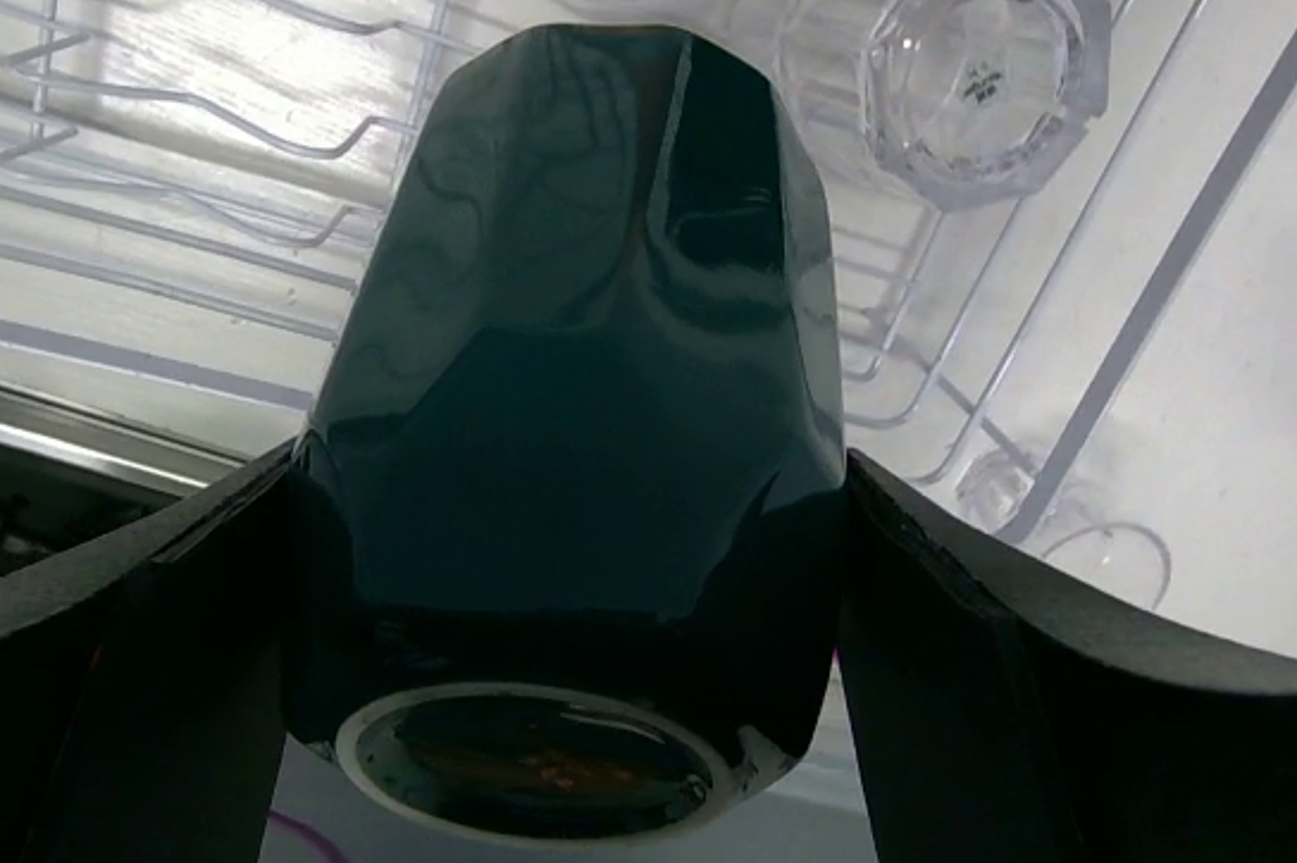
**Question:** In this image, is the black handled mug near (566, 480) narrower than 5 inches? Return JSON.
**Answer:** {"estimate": true}

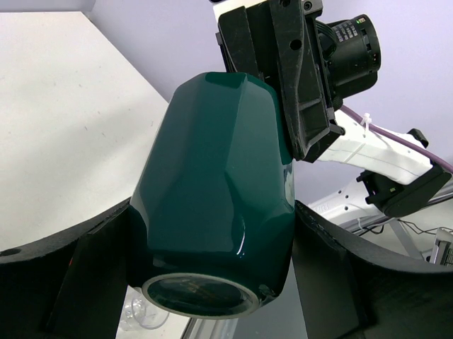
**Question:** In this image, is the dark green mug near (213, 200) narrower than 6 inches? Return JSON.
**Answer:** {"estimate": true}

